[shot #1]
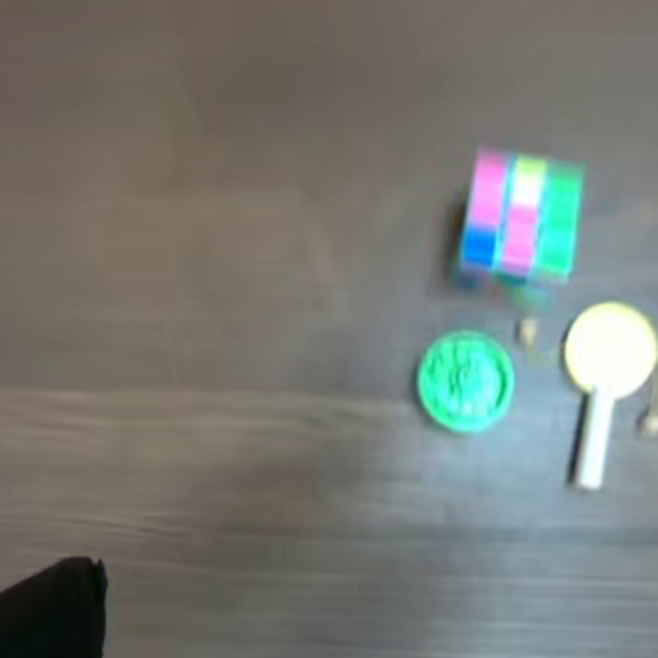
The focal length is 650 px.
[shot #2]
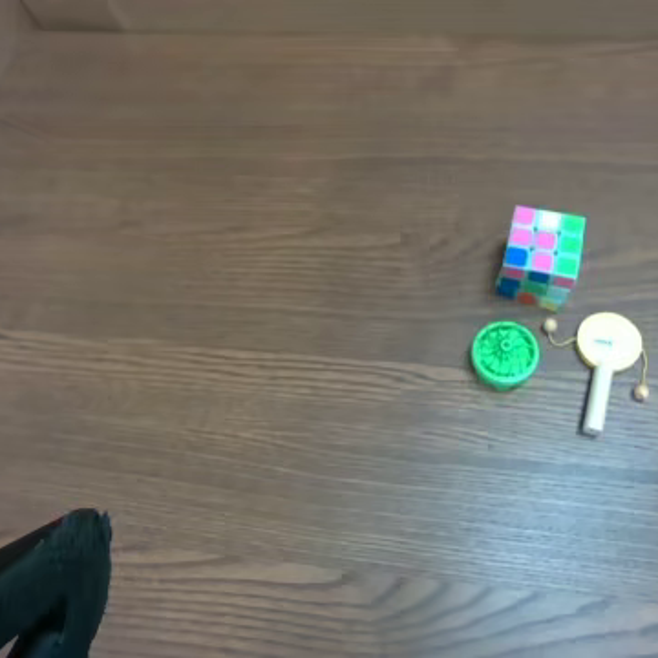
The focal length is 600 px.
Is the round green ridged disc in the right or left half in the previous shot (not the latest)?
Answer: right
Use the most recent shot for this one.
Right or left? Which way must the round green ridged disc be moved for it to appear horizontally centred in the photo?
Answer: left
